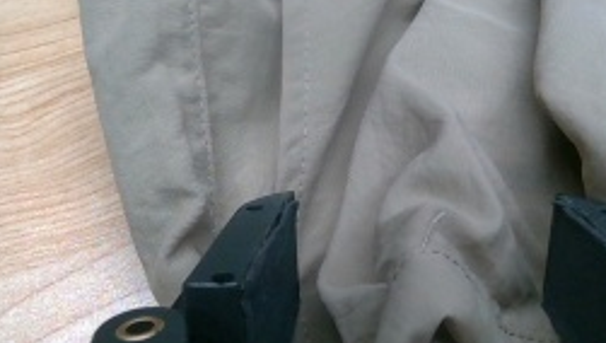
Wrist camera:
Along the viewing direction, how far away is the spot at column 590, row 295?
7.5 centimeters

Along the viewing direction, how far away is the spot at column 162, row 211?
10.5 centimeters

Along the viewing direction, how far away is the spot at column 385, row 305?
8.9 centimeters

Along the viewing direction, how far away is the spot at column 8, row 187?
13.4 centimeters

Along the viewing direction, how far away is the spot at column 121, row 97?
12.4 centimeters

